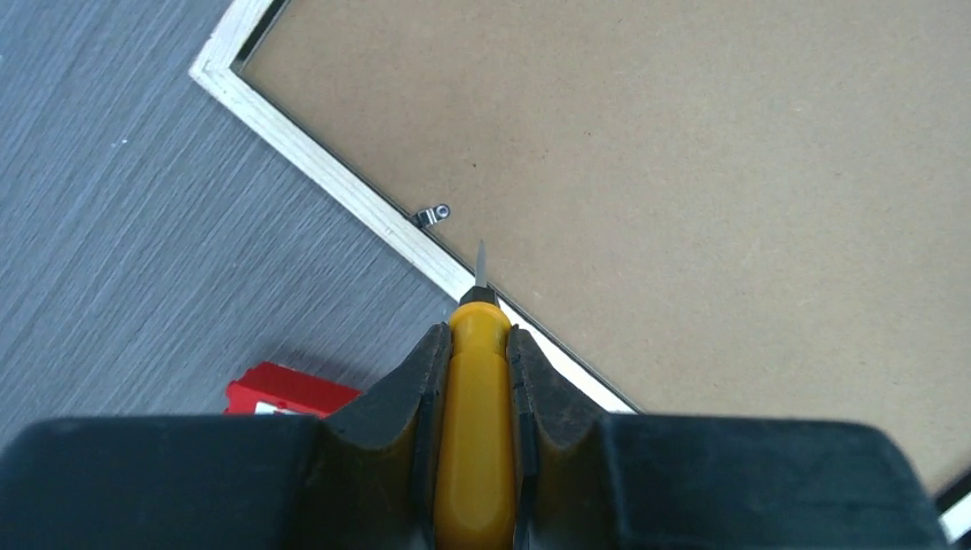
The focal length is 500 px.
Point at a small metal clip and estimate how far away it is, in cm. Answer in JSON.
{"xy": [433, 214], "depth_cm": 24.3}
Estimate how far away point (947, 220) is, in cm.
22.8
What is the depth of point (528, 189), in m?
0.24
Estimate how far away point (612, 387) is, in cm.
25.6
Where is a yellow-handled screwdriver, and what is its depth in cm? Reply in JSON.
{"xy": [473, 401], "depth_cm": 9.0}
